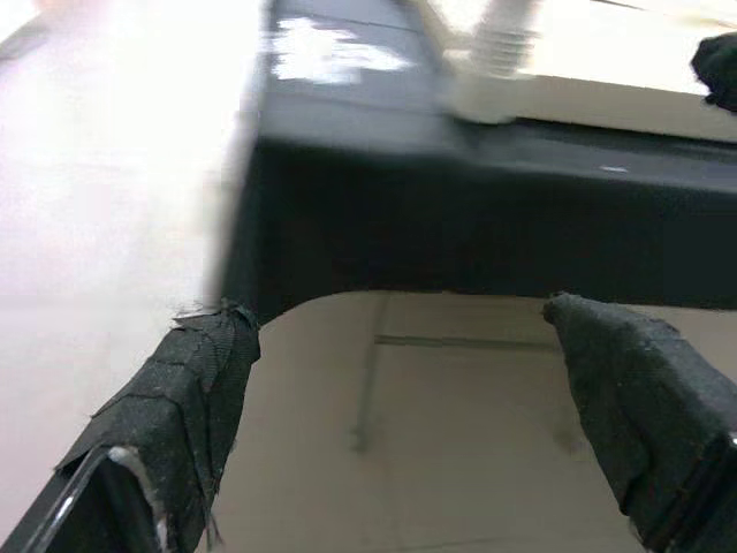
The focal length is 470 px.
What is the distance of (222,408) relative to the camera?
80 millimetres

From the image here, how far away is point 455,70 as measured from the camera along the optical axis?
0.286m

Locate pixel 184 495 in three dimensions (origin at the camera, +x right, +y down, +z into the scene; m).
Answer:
(-0.028, 0.033, 0.069)

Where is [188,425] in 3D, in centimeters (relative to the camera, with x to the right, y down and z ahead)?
(-2.7, 2.2, 6.8)

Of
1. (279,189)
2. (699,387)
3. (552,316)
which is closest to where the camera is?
(699,387)

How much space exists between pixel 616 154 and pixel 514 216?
0.283 ft

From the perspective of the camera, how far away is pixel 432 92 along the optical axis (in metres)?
0.309

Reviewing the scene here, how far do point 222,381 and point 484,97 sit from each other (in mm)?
245

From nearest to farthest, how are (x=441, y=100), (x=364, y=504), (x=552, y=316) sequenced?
1. (x=552, y=316)
2. (x=441, y=100)
3. (x=364, y=504)

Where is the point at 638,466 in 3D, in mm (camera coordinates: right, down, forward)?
(41, 29, 71)

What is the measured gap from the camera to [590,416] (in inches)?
3.37

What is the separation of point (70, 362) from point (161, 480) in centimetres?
92.8

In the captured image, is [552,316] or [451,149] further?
[451,149]

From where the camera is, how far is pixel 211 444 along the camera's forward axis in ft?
0.247

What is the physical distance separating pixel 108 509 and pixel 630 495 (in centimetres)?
7.5

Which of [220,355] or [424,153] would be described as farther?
[424,153]

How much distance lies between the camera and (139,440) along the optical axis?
59 mm

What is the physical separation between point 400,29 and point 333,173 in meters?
0.242

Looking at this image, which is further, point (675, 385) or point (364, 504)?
point (364, 504)

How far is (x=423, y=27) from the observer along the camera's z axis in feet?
1.375

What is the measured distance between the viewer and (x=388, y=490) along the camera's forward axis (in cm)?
83.1

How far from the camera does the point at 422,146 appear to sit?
9.86 inches

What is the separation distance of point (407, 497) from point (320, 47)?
0.748 m
